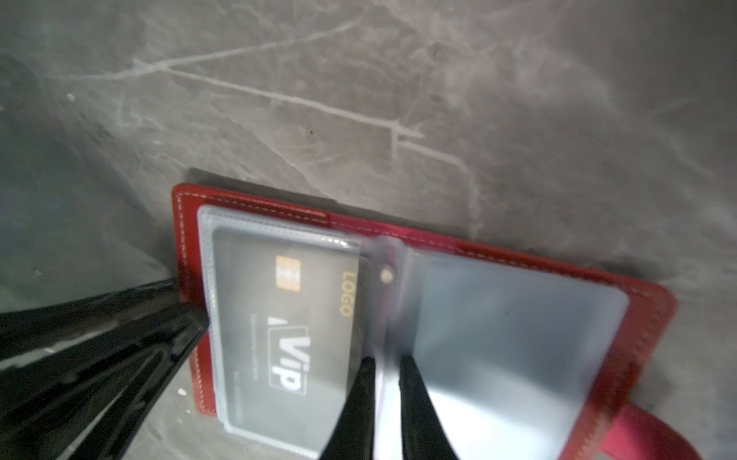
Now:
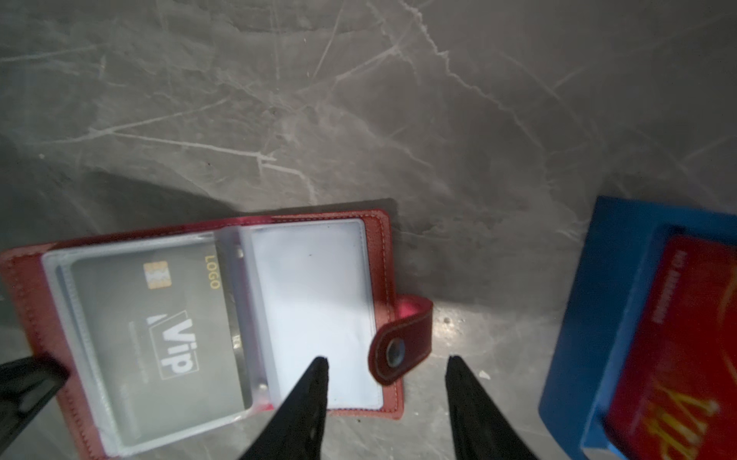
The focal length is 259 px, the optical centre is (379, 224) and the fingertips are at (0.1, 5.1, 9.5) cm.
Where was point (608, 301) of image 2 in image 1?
out of view
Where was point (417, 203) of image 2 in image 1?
[662, 236]
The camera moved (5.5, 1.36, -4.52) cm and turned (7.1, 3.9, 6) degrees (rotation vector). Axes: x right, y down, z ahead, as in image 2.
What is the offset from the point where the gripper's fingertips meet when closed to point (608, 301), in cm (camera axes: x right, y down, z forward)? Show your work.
Match in image 1: out of view, so can't triangulate
Estimated depth: about 10.5 cm
Right of the camera: about 9.3 cm
Down from the camera: about 2.9 cm
Offset = (right, down, depth) - fingertips = (9.3, 2.9, 10.5) - (0.1, 5.1, 9.5) = (9.2, -2.2, 1.0) cm
Would the fingertips close on that exact spot? no
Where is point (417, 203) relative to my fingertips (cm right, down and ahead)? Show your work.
Match in image 1: (662, 236)
Lens distortion: small
With the camera's turn undone = (662, 236) rotated by (-7.1, -3.9, -6) degrees = (629, 239)
Parallax in x = 629 - 417 = 212 px
Pixels from centre = 629 - 379 = 250 px
Depth = (focal length * move right - pixels from centre * move ahead) / parallax = (259 * 5.5 - 250 * (-4.52)) / 212 = (1424.5 - (-1130)) / 212 = 2554.5 / 212 = 12.0 cm
Right of the camera = (x - centre x) * depth / focal length = (417 - 379) * 12.0 / 259 = 1.8 cm
Down from the camera = (y - centre y) * depth / focal length = (203 - 224) * 12.0 / 259 = -1.0 cm
Offset = (right, down, depth) - fingertips = (1.8, -1.0, 12.0) - (0.1, 5.1, 9.5) = (1.7, -6.1, 2.5) cm
Would the fingertips close on that exact spot? no
